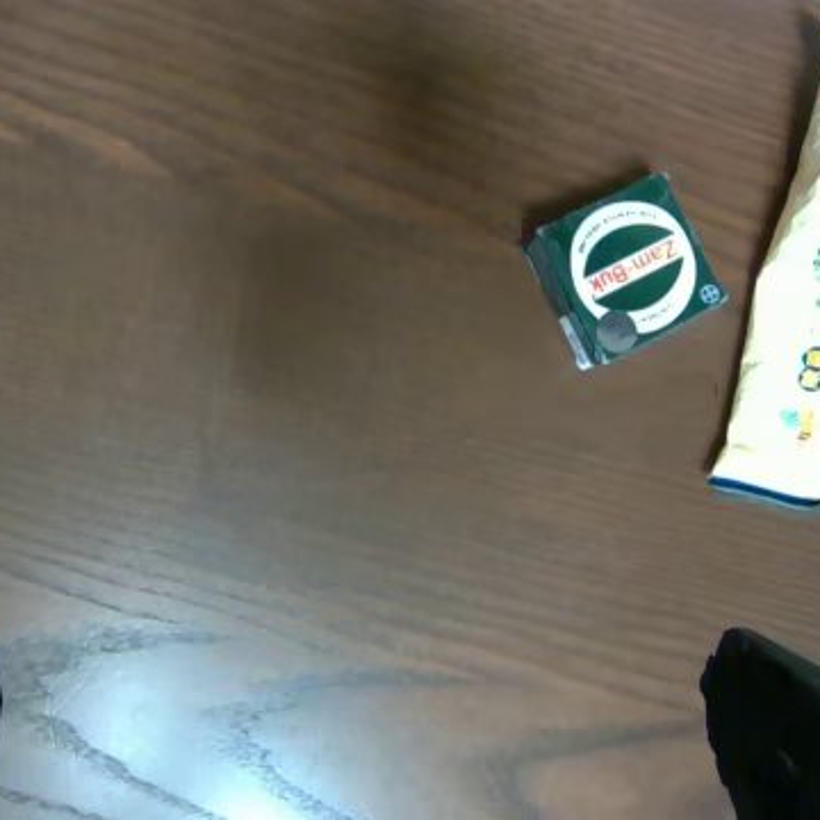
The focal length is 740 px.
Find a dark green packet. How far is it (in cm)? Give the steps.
Pixel: (620, 263)
Endpoints: (553, 305), (694, 235)
Span in the image = sqrt((694 - 553)^2 + (305 - 235)^2) = 157 px
Physical span ≈ 6.5 cm
Distance = focal length * physical span / span in the image = 740 * 6.5 / 157 = 30.6 cm
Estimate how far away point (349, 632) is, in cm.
30.6
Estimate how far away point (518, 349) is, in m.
0.322
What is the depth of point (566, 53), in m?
0.334
